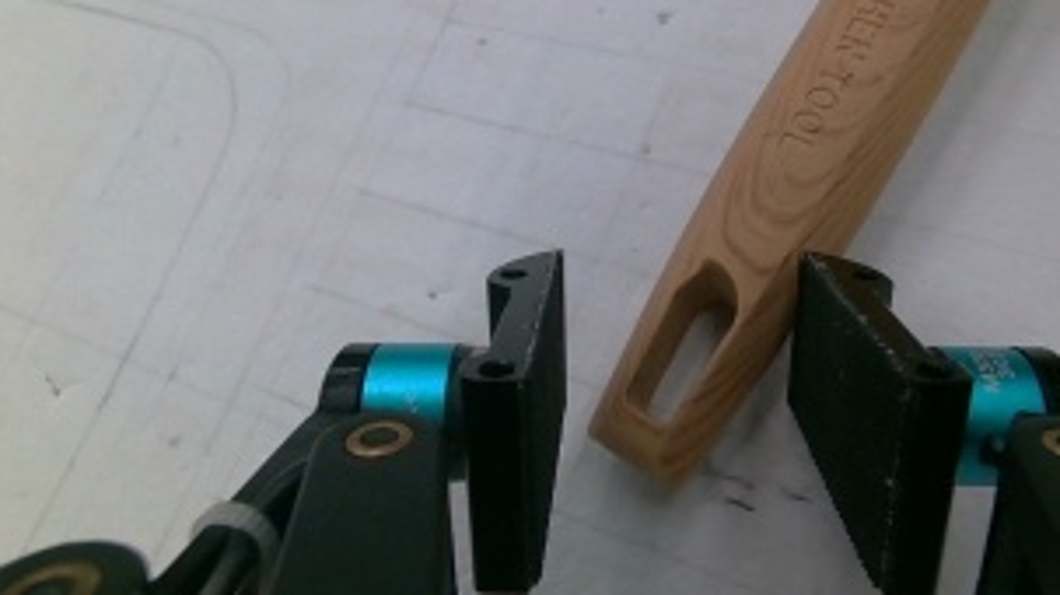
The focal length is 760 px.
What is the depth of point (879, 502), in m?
0.074
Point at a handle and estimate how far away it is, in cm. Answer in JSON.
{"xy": [834, 124], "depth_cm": 10.7}
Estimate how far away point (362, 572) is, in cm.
5.2
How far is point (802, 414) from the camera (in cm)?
10.3
